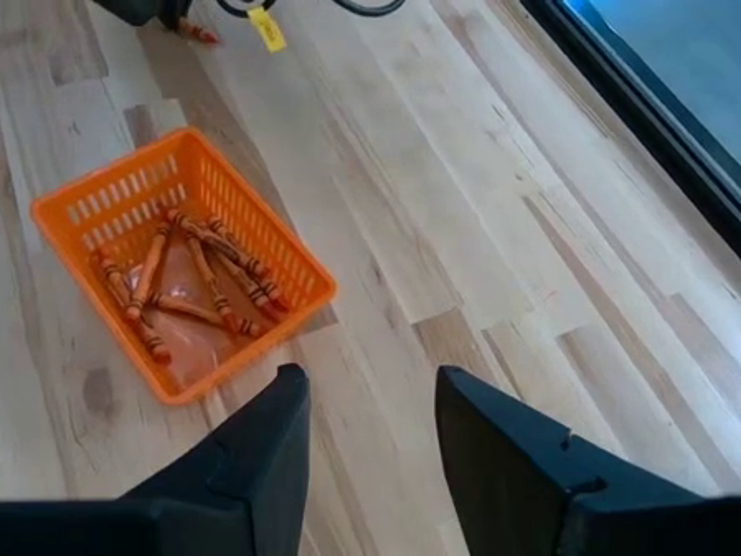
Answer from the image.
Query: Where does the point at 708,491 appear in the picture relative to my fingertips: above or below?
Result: The point at 708,491 appears below the fingertips in the picture.
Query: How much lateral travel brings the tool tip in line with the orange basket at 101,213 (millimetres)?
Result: The lateral shift required before the jaws line up with the orange basket at 101,213 is 157 mm to the left.
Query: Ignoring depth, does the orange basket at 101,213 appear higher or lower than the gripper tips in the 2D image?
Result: In the 2D image, the orange basket at 101,213 appears higher than the gripper tips.
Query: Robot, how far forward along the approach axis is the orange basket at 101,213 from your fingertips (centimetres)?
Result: For the fingertips to be even with the orange basket at 101,213, the arm must advance 24.0 cm.
